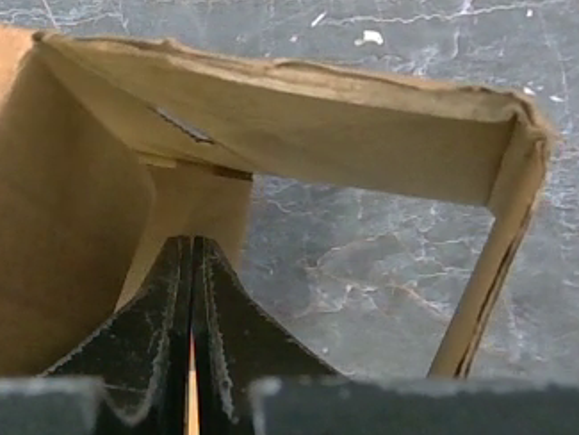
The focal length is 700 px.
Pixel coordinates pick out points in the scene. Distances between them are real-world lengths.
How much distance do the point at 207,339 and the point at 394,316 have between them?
184 millimetres

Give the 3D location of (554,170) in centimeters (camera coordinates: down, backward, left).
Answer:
(-1.9, -28.0, -10.1)

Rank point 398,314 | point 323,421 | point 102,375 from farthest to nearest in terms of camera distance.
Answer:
point 398,314 → point 102,375 → point 323,421

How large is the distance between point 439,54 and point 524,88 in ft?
0.12

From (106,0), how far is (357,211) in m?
0.14

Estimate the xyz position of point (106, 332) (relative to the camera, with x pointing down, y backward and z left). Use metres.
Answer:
(0.016, -0.095, 0.025)

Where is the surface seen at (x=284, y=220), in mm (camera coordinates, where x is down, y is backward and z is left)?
(1, -275, 3)

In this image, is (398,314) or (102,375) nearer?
(102,375)

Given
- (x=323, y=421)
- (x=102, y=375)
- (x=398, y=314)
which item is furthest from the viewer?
(x=398, y=314)

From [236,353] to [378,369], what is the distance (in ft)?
0.61

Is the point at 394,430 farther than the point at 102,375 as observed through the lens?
No

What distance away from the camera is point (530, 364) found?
0.27 meters

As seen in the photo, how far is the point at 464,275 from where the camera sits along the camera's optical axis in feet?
0.90

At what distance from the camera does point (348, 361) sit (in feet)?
0.88

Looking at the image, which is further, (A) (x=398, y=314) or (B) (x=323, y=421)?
(A) (x=398, y=314)

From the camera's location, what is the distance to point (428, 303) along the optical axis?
27.2 cm

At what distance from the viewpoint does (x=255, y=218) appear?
274 millimetres

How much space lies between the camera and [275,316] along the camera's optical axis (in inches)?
10.64

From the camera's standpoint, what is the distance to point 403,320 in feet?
0.89

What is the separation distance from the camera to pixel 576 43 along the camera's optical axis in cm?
28.8

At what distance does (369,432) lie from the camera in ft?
0.11
